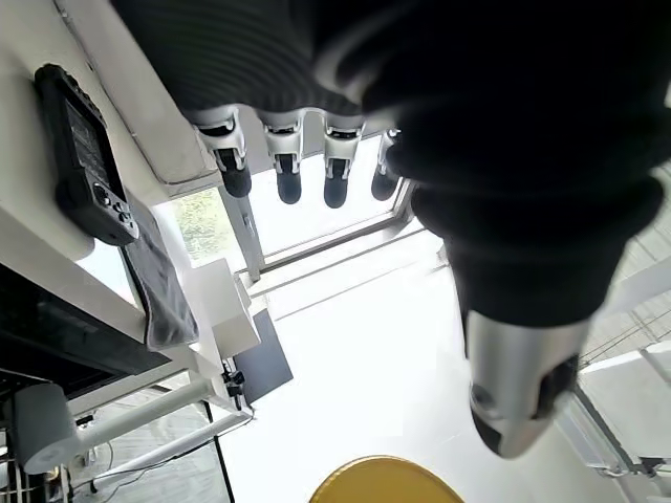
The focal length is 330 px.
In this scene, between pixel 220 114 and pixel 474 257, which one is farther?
pixel 220 114

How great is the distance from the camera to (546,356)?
6.5 cm

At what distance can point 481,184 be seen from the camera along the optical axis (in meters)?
0.055

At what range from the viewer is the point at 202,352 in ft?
1.865

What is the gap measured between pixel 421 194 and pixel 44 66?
0.453m

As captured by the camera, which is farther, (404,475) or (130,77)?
(130,77)

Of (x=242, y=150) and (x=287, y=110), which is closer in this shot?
(x=287, y=110)

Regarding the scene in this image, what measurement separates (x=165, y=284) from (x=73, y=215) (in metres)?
0.230

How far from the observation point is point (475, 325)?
0.231ft

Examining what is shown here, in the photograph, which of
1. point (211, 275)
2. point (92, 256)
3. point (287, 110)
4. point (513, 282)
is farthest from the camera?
point (211, 275)

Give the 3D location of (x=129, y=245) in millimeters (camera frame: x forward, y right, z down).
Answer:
(404, -262, -30)

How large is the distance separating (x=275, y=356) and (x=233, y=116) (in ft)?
4.167

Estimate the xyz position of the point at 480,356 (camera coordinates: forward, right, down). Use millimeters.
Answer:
(74, 32, 20)

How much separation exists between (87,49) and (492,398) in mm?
821

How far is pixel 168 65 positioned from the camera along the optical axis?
0.229 feet

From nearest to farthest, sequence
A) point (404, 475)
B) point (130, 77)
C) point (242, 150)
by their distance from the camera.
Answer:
1. point (242, 150)
2. point (404, 475)
3. point (130, 77)

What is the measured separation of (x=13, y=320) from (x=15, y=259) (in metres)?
0.135

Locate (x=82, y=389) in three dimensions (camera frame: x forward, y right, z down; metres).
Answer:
(0.554, -0.441, 0.205)

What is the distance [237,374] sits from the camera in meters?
1.046

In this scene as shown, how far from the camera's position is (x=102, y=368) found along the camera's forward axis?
51.7cm

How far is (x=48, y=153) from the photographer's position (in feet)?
0.957

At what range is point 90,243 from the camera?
12.02 inches

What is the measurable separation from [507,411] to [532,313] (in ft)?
0.103
